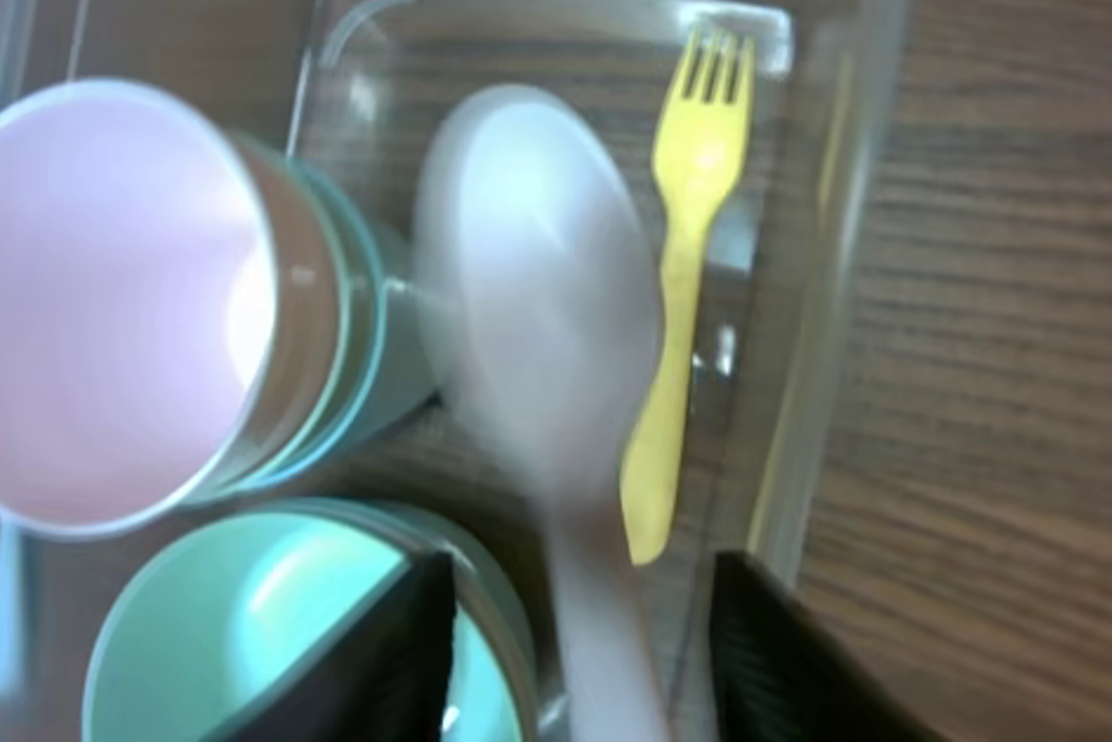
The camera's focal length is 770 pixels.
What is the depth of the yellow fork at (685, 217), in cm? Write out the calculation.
Real size ≈ 15.0 cm
Edges: (625, 522), (722, 33)
Apparent size = √((722 - 625)² + (522 - 33)²) = 499 px
Depth = focal length · real size / apparent size = 770 · 15.0 / 499 = 23.1 cm
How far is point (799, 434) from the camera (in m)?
0.230
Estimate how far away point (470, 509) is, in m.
0.248
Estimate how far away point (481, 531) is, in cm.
24.7
